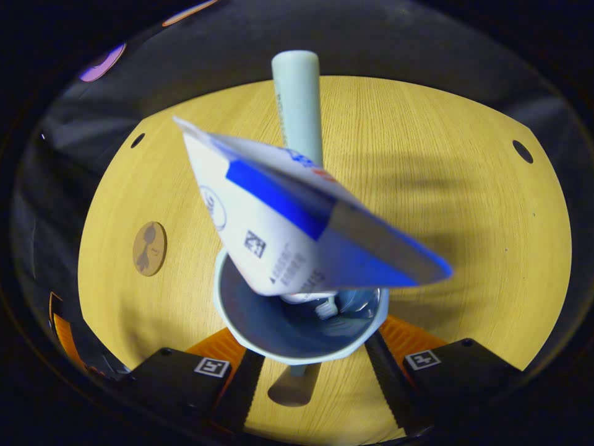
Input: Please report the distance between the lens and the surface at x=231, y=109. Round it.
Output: It's 29cm away.
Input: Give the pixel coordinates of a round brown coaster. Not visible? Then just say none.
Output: x=150, y=248
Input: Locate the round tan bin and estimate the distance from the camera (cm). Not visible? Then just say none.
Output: none
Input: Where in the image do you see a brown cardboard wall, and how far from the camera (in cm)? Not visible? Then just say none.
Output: none
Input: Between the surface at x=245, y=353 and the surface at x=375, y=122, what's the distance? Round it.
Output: They're about 29cm apart.
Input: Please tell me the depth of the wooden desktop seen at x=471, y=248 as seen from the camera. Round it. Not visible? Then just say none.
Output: I'd estimate 14cm.
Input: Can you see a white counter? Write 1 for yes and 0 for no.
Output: 0
